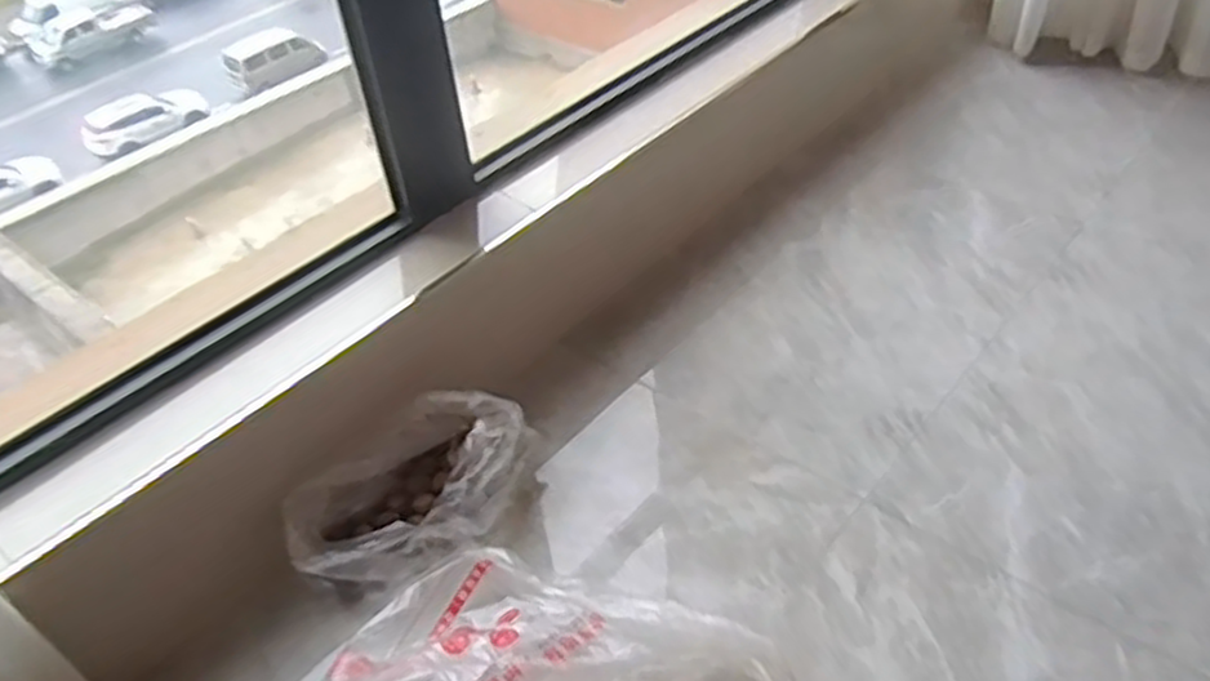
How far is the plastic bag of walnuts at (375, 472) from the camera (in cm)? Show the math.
Opposite edges: (298, 570), (520, 405)
Actual span: about 37.2 cm
Apparent span = sqrt((520 - 298)^2 + (570 - 405)^2) = 277 px
Focal length: about 920 px
Distance from the camera = focal length * actual span / apparent span = 920 * 37.2 / 277 = 123.6 cm
